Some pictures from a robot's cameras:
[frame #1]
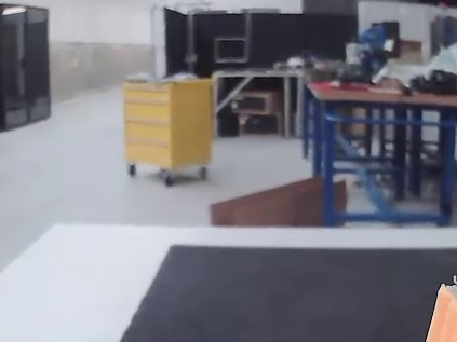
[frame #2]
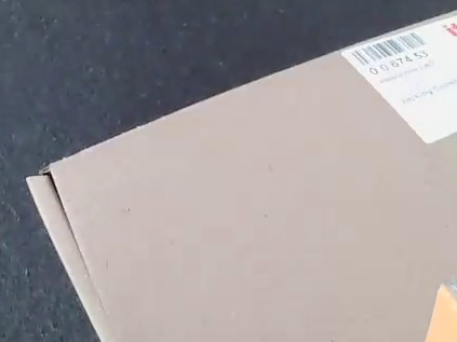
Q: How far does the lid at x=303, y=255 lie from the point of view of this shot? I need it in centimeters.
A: 15.3cm.
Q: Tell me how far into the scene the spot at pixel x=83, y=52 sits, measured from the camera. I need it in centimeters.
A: 26.0cm.
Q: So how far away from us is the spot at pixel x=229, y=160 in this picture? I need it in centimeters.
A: 16.0cm.
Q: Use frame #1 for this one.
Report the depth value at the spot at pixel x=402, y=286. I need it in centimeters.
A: 81.1cm.
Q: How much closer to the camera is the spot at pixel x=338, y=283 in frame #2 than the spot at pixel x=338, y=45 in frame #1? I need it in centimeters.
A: 659.3cm.
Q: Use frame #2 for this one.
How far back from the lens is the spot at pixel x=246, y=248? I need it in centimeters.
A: 15.3cm.
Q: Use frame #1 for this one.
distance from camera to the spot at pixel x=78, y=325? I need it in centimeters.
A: 71.2cm.
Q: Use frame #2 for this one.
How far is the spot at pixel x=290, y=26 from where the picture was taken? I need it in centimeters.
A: 27.5cm.
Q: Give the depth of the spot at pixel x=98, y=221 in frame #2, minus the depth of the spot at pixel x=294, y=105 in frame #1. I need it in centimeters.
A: -609.5cm.
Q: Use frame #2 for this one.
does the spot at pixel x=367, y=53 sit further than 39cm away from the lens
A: No.
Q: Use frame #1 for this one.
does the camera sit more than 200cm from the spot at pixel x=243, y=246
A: No.
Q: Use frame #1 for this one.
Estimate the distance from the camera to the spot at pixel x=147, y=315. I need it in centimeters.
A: 73.3cm.
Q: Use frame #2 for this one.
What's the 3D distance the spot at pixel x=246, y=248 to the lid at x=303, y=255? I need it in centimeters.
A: 1.5cm.
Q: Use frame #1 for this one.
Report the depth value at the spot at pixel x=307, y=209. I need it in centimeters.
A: 300.9cm.
